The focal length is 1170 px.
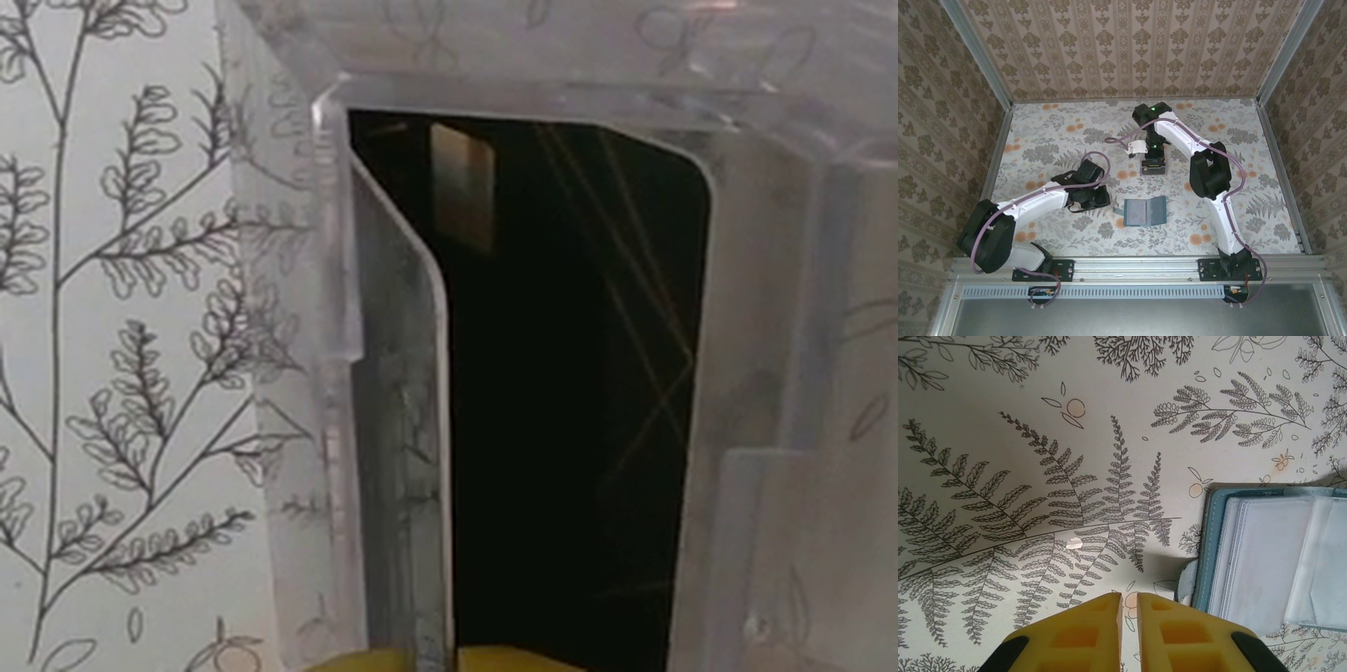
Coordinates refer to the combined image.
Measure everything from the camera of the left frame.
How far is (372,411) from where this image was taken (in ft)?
0.301

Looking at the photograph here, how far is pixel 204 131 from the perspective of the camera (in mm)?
133

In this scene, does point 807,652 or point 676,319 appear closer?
point 676,319

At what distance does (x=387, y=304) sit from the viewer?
0.087 metres

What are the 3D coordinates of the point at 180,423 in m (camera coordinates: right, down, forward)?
(-0.035, 0.011, 0.153)

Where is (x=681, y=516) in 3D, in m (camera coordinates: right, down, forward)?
(0.018, 0.014, 0.094)

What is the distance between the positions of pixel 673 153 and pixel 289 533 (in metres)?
0.094

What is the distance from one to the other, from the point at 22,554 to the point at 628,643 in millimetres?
100

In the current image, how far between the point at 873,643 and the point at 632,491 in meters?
0.089

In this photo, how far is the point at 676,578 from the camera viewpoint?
9.6 centimetres

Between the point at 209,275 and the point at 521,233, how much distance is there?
0.062 m

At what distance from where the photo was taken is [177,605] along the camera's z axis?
169mm

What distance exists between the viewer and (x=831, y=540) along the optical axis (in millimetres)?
157

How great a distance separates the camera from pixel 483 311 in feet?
0.309

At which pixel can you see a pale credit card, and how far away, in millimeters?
(399,441), 94 millimeters

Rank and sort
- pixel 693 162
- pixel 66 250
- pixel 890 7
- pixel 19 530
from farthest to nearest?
pixel 19 530 → pixel 66 250 → pixel 890 7 → pixel 693 162

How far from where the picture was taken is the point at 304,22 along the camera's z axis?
0.100 meters

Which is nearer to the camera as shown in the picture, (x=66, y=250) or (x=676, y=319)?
(x=676, y=319)
